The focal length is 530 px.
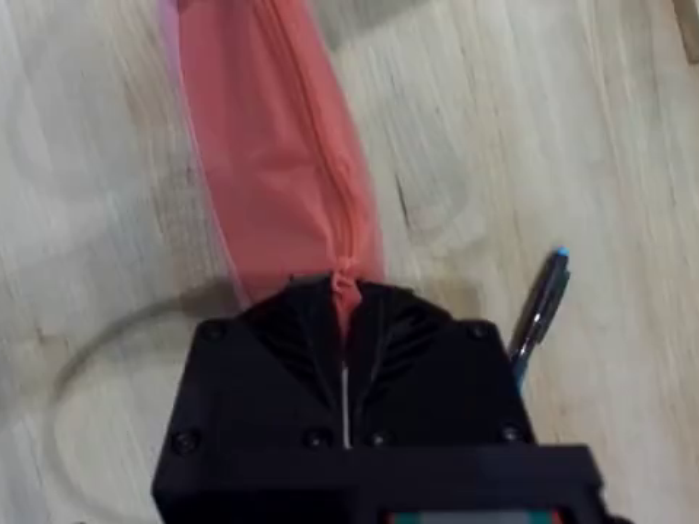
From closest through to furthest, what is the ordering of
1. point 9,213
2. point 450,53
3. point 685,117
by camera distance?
point 9,213 < point 450,53 < point 685,117

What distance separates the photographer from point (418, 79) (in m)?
0.311

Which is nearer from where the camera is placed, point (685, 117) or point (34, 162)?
point (34, 162)

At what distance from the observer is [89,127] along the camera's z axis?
28.5 centimetres

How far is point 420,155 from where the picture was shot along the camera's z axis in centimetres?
31.2

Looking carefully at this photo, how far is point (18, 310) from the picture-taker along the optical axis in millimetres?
281

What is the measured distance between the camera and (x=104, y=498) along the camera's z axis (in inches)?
11.36

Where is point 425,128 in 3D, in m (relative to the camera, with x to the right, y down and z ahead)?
(0.045, -0.078, 0.313)

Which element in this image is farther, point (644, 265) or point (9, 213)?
point (644, 265)

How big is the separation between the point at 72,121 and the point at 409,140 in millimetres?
187

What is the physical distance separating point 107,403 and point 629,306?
31.2 cm

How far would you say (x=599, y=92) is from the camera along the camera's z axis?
32.9 centimetres

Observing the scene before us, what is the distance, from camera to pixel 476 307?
31.8cm

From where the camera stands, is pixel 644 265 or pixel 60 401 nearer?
pixel 60 401

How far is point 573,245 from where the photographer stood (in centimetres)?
32.7

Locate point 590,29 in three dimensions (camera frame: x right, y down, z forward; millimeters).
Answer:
(148, -143, 327)

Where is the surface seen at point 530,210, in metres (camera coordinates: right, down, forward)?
(0.109, -0.031, 0.323)

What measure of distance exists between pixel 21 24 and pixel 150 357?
0.192m

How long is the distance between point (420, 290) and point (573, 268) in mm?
97

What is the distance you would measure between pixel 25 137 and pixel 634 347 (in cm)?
37.3

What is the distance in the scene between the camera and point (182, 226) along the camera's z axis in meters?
0.293

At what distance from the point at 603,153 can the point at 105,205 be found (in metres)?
0.294

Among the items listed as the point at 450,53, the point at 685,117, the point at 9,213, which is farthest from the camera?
the point at 685,117
